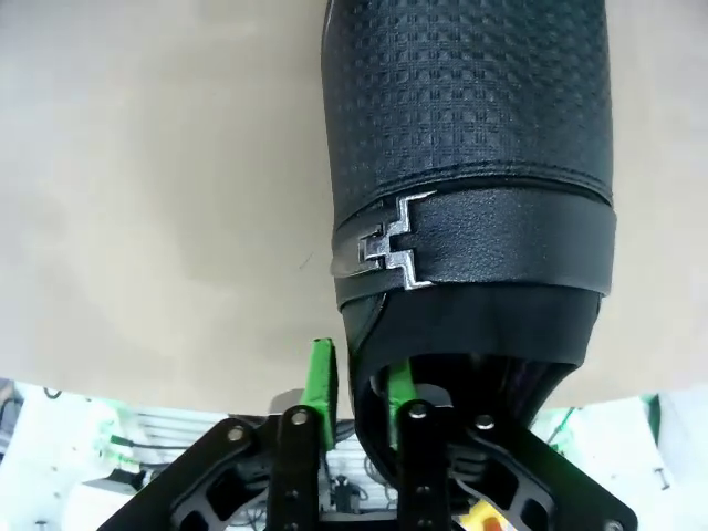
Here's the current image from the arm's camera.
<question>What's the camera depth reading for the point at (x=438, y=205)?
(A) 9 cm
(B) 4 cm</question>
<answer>A</answer>
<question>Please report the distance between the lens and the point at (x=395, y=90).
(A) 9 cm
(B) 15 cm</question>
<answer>A</answer>
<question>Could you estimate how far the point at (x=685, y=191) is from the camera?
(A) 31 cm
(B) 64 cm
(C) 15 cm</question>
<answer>C</answer>
